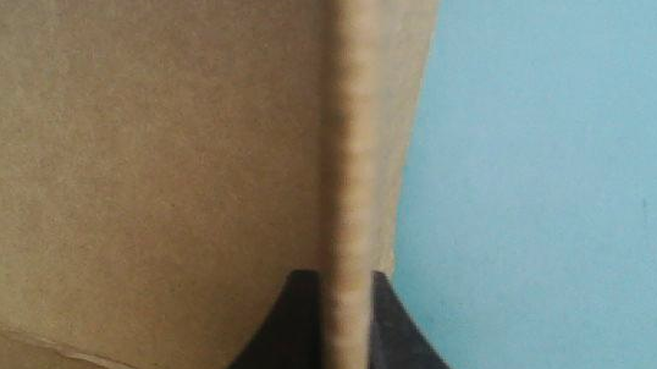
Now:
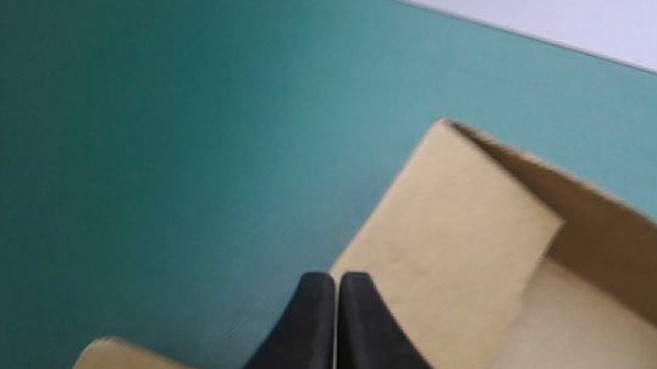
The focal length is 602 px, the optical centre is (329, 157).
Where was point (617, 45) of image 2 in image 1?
out of view
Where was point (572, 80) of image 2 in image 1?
out of view
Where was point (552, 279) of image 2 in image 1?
out of view
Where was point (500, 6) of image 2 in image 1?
out of view
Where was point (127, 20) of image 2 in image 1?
out of view
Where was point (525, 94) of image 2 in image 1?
out of view
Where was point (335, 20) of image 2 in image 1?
out of view
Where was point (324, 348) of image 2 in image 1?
on the gripper
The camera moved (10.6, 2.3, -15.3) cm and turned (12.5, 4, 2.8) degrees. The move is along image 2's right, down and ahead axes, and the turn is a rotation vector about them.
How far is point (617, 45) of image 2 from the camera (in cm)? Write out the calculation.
Same point in image 1: out of view, so can't triangulate
Depth ≈ 51.9 cm
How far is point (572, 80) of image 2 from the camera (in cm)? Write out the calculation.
Same point in image 1: out of view, so can't triangulate
Depth ≈ 50.2 cm
